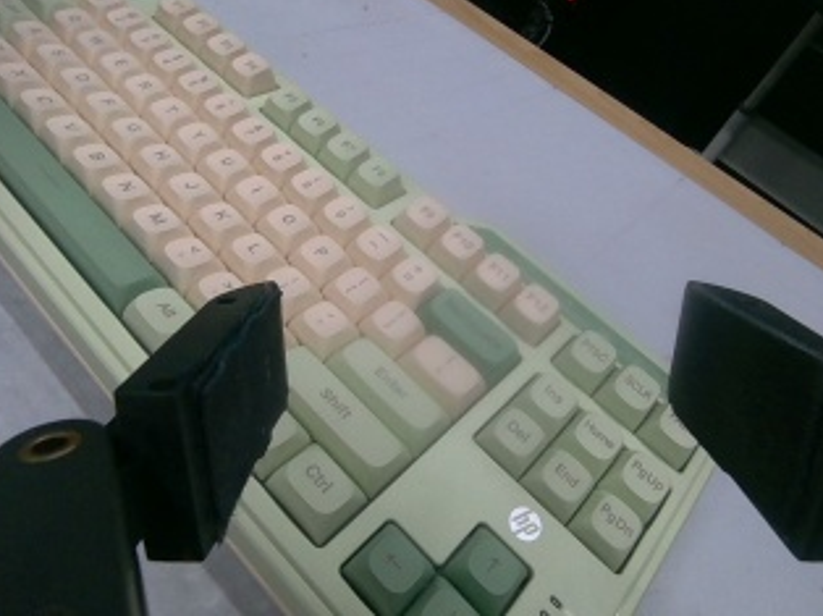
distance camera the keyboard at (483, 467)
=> 17.5 centimeters
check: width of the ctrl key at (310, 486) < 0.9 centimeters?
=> No
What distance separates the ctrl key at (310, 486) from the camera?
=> 15.1 centimeters
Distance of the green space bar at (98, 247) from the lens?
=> 18.0 centimeters
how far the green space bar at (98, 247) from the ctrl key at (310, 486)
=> 10.4 centimeters
